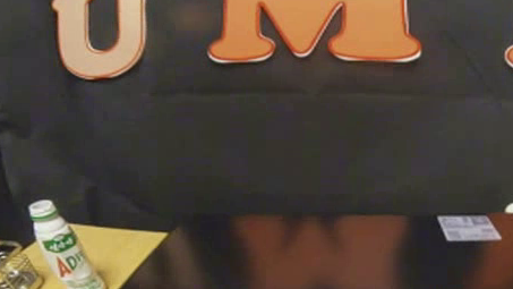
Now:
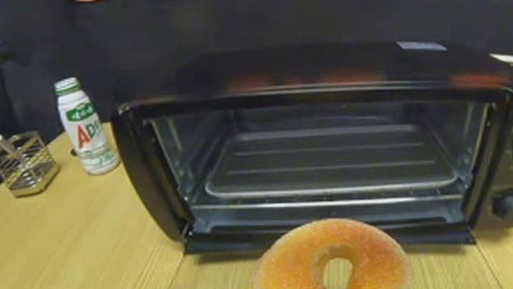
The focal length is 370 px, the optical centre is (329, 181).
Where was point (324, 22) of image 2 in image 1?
[346, 135]
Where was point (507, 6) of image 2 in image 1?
out of view
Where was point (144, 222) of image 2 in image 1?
out of view
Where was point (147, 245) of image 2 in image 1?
out of view
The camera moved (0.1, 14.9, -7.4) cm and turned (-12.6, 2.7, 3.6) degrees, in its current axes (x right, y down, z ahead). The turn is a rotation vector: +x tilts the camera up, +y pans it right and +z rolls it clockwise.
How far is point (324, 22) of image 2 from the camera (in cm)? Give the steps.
Same point in image 1: (346, 135)
Lens distortion: too large to triangulate
Depth ≈ 76.6 cm
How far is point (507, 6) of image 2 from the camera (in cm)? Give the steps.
Same point in image 1: out of view, so can't triangulate
Depth ≈ 70.4 cm
